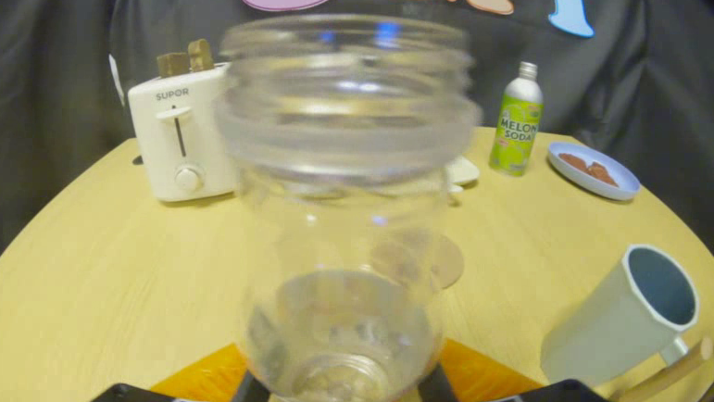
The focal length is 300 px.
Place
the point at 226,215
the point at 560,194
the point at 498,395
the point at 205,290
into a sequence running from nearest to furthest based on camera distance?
the point at 498,395 < the point at 205,290 < the point at 226,215 < the point at 560,194

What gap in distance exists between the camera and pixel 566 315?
19.1 cm

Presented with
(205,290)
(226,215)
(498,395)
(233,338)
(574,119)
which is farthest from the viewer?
(574,119)

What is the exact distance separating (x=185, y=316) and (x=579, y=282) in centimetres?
34.5

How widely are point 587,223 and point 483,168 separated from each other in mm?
191

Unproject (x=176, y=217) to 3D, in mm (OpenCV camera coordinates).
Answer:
(-198, 18, 292)

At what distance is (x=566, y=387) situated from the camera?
6.1 cm

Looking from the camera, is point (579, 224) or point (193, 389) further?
point (579, 224)

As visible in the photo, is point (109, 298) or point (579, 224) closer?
point (109, 298)

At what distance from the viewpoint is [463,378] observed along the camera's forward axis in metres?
0.09

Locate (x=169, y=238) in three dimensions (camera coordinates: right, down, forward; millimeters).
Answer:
(-187, 41, 261)

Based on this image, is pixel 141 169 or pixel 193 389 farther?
pixel 141 169

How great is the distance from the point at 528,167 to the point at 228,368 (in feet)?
1.71

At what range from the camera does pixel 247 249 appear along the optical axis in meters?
0.26

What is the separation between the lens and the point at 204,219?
291 mm

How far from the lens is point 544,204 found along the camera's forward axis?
13.86 inches

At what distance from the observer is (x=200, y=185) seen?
298 millimetres

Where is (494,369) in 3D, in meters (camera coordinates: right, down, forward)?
(0.057, 0.077, 0.096)

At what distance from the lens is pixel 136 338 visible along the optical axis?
0.16 meters

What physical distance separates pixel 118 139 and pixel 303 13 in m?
0.56

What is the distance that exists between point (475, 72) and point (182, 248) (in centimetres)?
75.6

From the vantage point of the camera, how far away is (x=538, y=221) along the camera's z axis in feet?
1.03

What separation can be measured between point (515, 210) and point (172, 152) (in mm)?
395
